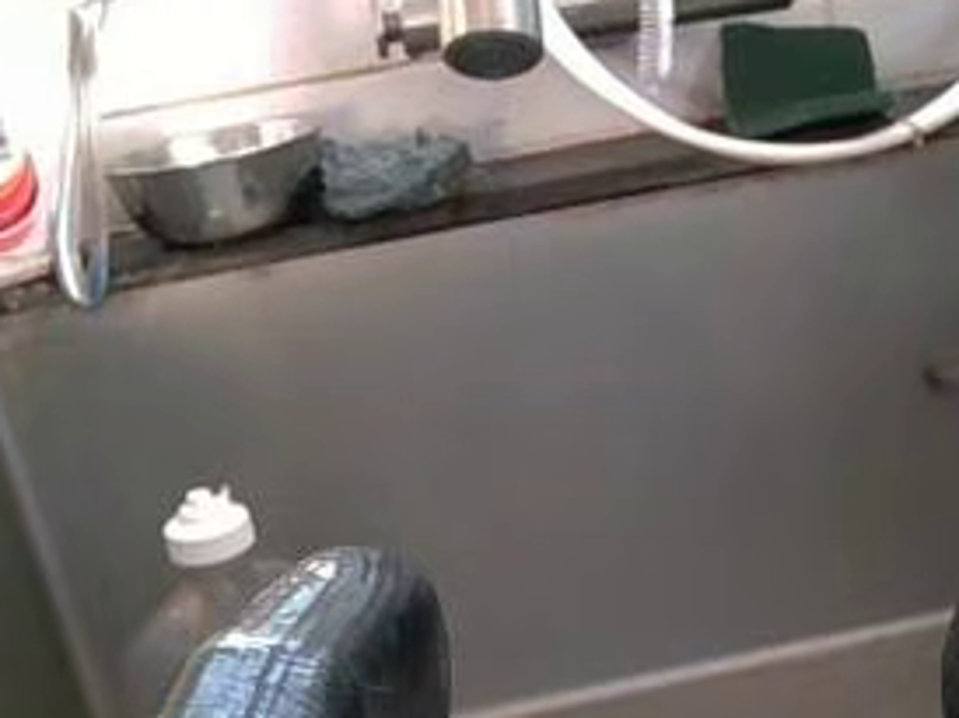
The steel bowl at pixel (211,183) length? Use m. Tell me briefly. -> around 0.073 m
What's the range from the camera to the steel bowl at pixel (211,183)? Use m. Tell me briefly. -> Estimated at 0.518 m.
